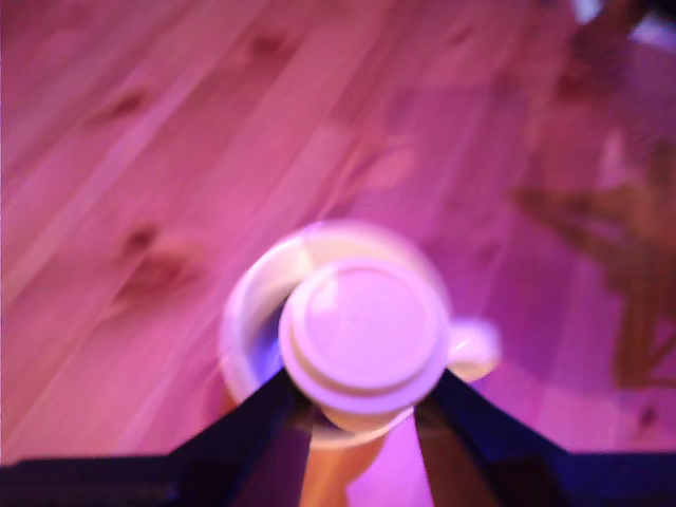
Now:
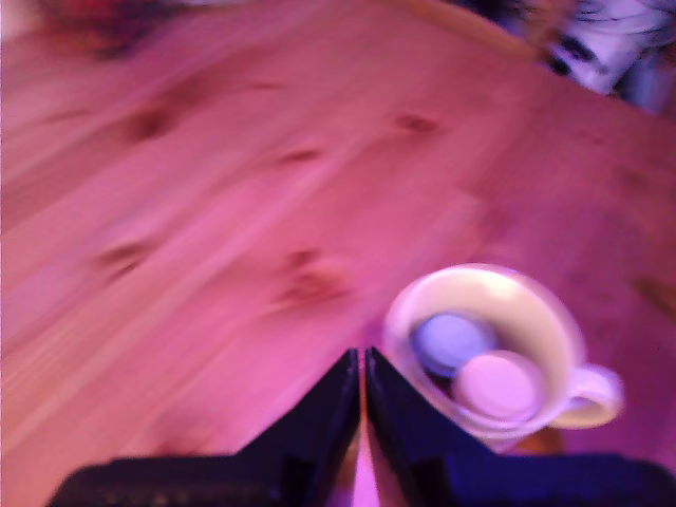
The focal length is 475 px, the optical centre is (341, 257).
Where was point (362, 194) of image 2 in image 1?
[204, 145]
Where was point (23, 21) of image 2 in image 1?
out of view
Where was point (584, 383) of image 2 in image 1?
[456, 349]
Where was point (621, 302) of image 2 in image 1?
[500, 222]
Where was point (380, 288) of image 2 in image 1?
[240, 259]
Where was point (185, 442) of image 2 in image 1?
hidden
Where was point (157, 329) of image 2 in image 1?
out of view
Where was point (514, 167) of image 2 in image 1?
[376, 83]
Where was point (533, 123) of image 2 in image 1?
[392, 25]
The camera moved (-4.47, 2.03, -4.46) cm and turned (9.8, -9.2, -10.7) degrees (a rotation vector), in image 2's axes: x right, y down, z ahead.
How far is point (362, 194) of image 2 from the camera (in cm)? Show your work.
Same point in image 1: (204, 145)
Lens distortion: small
Without the rotation = (204, 145) rotated by (-9.8, 9.2, 10.7) degrees = (300, 215)
Parallax in x = 300 - 362 = -62 px
Pixels from centre = 300 - 341 = -41 px
Depth = (focal length × move right - pixels from centre × move ahead) / parallax = (475 × (-4.47) - (-41) × (-4.46)) / (-62) = (-2123.25 - 182.86) / (-62) = -2306.11 / (-62) = 37.2 cm
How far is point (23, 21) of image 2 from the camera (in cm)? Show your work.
Same point in image 1: out of view, so can't triangulate
Estimated depth ≈ 49.9 cm
